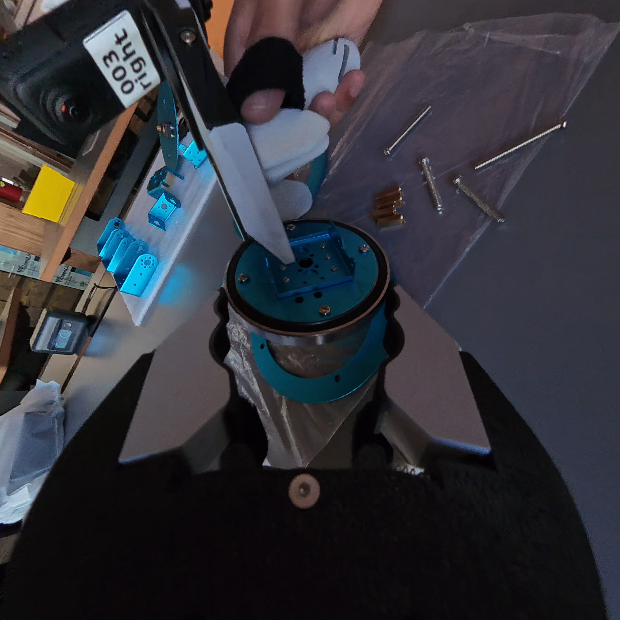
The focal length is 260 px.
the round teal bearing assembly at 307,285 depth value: 13.5 centimeters
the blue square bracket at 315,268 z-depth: 14.1 centimeters
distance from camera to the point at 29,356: 134.8 centimeters
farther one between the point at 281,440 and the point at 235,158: the point at 281,440
